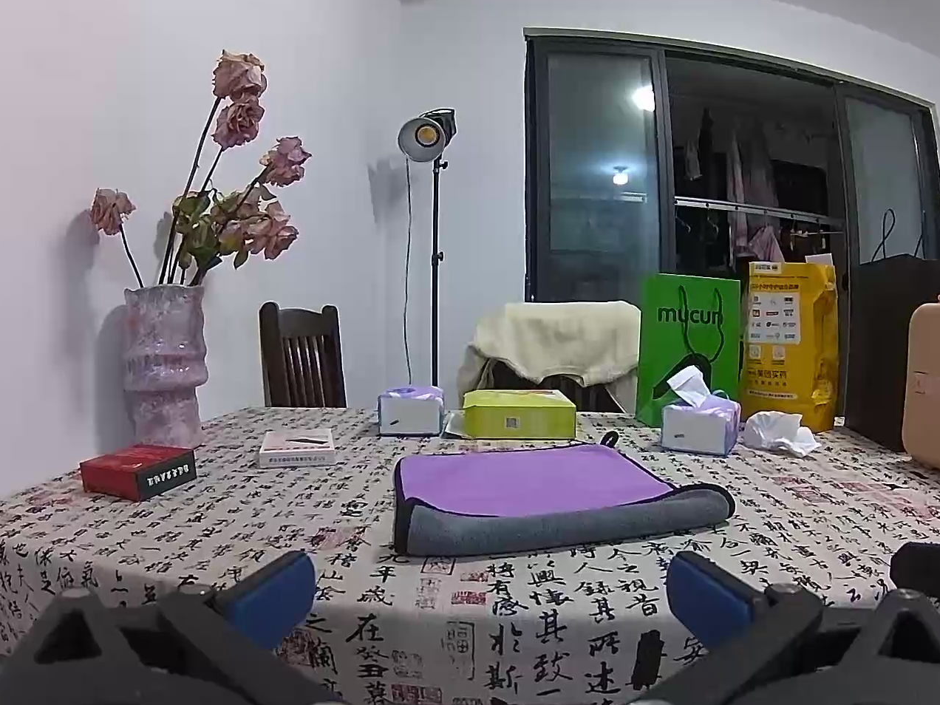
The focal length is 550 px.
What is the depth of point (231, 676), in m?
0.06
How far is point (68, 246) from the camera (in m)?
0.55
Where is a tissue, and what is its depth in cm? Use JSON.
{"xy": [768, 429], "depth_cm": 75.4}
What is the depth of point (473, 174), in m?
2.22
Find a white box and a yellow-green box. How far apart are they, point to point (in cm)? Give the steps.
White box: pixel (414, 409), depth ~ 83.7 cm
Yellow-green box: pixel (493, 412), depth ~ 82.4 cm
Offset in the image plane ~ 11.9 cm
Depth offset = 83.7 - 82.4 = 1.3 cm
Total distance = sqrt(offset in the image plane**2 + depth offset**2) = sqrt(11.9**2 + 1.3**2) = 12.0 cm
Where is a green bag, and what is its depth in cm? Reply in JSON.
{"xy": [689, 315], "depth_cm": 90.6}
